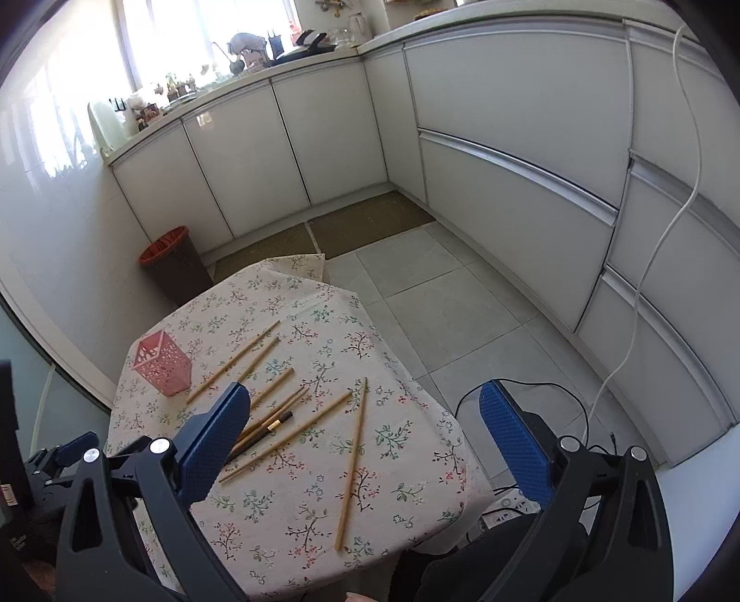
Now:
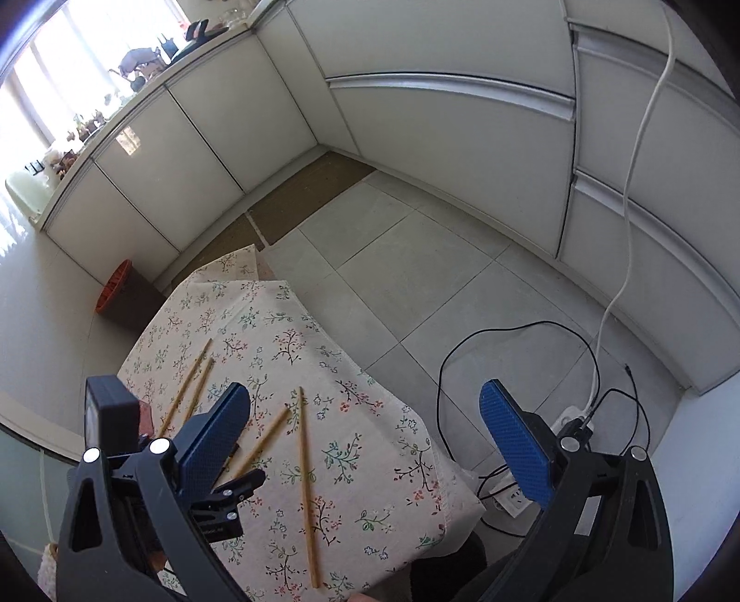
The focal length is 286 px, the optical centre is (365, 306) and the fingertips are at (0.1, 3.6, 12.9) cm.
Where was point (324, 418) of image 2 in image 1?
[382, 405]
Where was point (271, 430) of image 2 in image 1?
[330, 407]
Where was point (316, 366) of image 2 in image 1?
[381, 364]
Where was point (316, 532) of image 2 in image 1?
[352, 498]
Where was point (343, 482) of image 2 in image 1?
[389, 457]
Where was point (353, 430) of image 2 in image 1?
[405, 418]
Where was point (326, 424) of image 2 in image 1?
[383, 410]
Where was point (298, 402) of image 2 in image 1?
[360, 389]
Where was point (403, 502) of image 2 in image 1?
[436, 480]
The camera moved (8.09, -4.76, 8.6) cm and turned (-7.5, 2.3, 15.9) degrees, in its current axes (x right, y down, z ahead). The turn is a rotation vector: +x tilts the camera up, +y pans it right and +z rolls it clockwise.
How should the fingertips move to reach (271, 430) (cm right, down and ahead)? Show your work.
Match in image 1: (330, 407)
Lens distortion: too large to triangulate
Depth by eye ≈ 30.0 cm
Right of the camera ≈ -11.0 cm
Down from the camera ≈ 14.5 cm
From the fingertips = (right, down, depth) - fingertips = (-11.0, 14.5, 30.0) - (0.1, 3.6, 12.9) = (-11.1, 10.9, 17.1) cm
Is that point where the fingertips would close? no
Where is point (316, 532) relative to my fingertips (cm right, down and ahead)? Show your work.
Match in image 1: (352, 498)
Lens distortion: too large to triangulate
Depth by eye ≈ 22.2 cm
Right of the camera ≈ -5.0 cm
Down from the camera ≈ 23.2 cm
From the fingertips = (right, down, depth) - fingertips = (-5.0, 23.2, 22.2) - (0.1, 3.6, 12.9) = (-5.1, 19.6, 9.3) cm
Is that point where the fingertips would close? no
